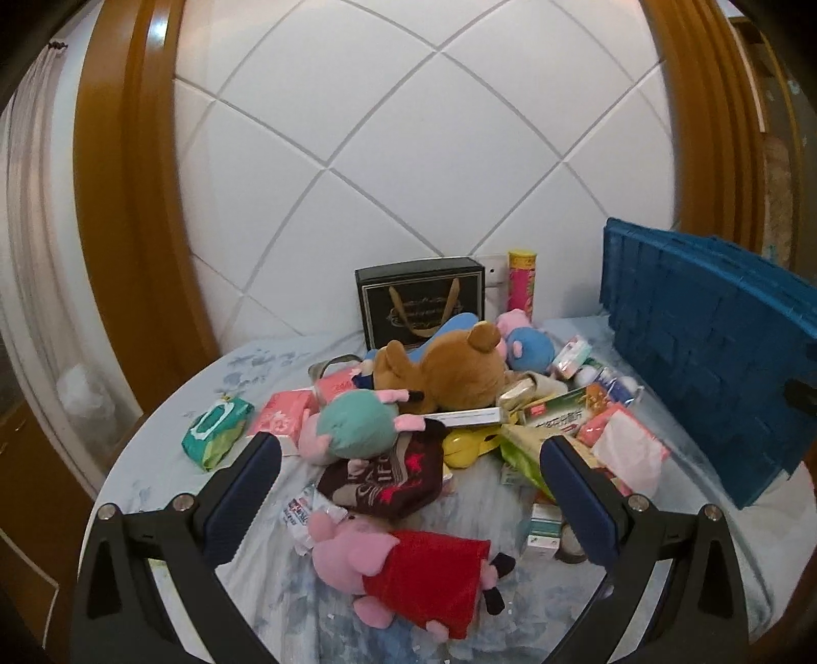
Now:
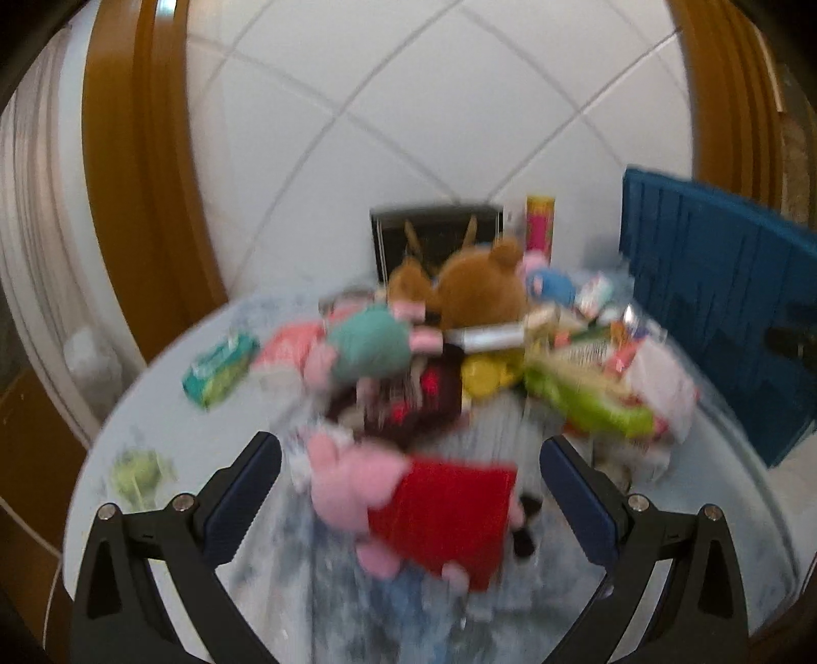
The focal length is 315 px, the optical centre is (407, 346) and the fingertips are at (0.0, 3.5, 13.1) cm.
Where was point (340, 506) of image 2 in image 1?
[338, 572]
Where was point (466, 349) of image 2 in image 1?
[447, 424]
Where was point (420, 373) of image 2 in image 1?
[405, 449]
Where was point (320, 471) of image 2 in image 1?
[319, 542]
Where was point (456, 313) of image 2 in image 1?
[438, 392]
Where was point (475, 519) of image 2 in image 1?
[451, 587]
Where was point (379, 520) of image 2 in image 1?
[372, 583]
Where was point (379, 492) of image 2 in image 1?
[371, 561]
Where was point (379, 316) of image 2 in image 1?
[366, 398]
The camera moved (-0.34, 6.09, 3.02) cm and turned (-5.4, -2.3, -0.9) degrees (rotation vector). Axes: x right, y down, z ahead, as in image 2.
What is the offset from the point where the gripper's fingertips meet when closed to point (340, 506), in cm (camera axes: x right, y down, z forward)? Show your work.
Match in image 1: (338, 572)
Lens distortion: too large to triangulate
Estimated depth ≈ 23.4 cm
Right of the camera ≈ -5.6 cm
Down from the camera ≈ 13.4 cm
From the fingertips = (right, down, depth) - fingertips = (-5.6, 13.4, 23.4) - (0.0, 3.5, 13.1) = (-5.6, 9.9, 10.3) cm
Between the fingers? no
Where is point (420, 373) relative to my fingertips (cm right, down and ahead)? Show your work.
Match in image 1: (405, 449)
Lens distortion: too large to triangulate
Estimated depth ≈ 34.7 cm
Right of the camera = (x - centre x) · depth / focal length = (420 - 407) · 34.7 / 315 = 1.4 cm
Down from the camera = (y - centre y) · depth / focal length = (373 - 346) · 34.7 / 315 = 3.0 cm
From the fingertips = (right, down, depth) - fingertips = (1.4, 3.0, 34.7) - (0.0, 3.5, 13.1) = (1.4, -0.5, 21.6) cm
Between the fingers? no
